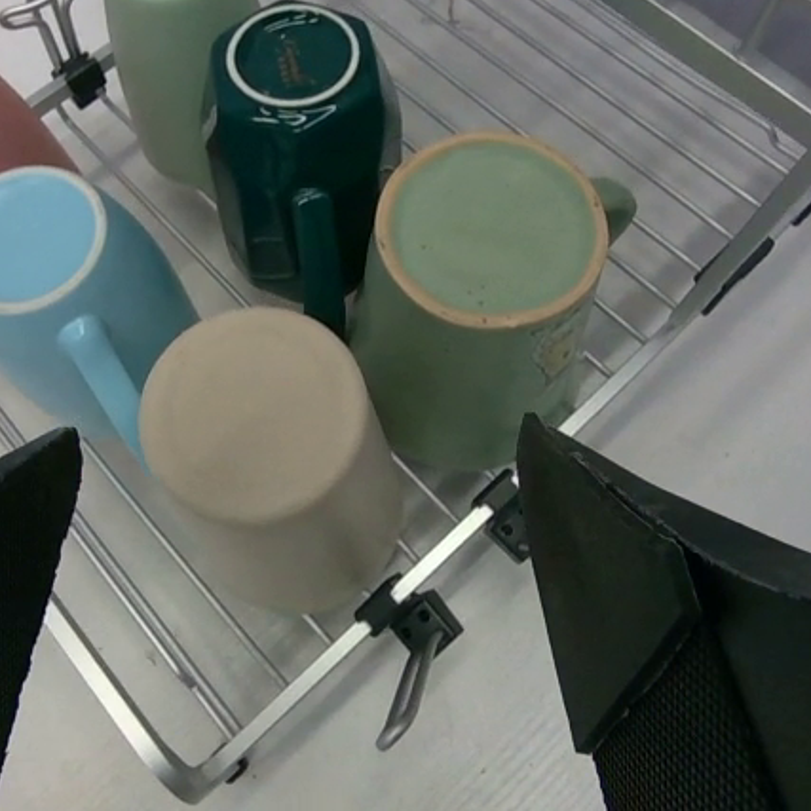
In image coordinates where x increases rightward, what sign, negative or positive, does the horizontal displacement from the light blue mug @ x=57, y=280 to the sage green mug @ x=492, y=232 have?
positive
From the camera's view, the light blue mug @ x=57, y=280 is not on which side of the sage green mug @ x=492, y=232: left or right?
right
After turning the picture upside down, would the beige tumbler @ x=261, y=432 end up nearer the bottom edge than the dark teal mug @ x=302, y=128?
no
